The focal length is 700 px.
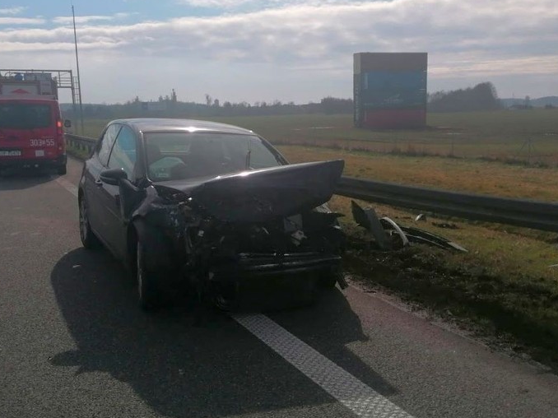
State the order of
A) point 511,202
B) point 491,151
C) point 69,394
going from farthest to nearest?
point 491,151 → point 511,202 → point 69,394

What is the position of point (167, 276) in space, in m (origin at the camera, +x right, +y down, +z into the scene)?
(-0.92, 0.56, 5.77)

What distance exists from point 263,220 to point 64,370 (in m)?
1.86

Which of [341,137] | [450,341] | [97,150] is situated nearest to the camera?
[450,341]

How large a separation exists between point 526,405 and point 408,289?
268cm

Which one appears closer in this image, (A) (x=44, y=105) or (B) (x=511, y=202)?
(B) (x=511, y=202)

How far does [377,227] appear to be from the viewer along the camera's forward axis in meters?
8.21

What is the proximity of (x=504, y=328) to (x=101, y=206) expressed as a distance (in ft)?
14.5

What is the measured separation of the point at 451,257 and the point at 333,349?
2.90m

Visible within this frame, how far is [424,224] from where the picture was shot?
34.6 feet

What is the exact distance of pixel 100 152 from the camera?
8617 mm

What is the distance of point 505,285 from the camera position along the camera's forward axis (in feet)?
21.3

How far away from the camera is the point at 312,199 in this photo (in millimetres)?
5733

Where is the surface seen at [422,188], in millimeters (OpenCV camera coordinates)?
(1708, -249, 8392)

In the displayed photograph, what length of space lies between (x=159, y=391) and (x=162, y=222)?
1.81 metres

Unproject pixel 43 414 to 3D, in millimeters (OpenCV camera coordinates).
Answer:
(-1350, 1176, 3987)

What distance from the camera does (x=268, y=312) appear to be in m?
5.86

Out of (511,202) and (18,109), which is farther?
(18,109)

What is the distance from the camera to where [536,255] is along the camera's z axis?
27.5 ft

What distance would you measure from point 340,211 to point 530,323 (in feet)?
20.2

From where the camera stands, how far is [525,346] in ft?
17.0

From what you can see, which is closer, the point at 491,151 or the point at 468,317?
the point at 468,317

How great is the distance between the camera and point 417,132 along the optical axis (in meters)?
71.7
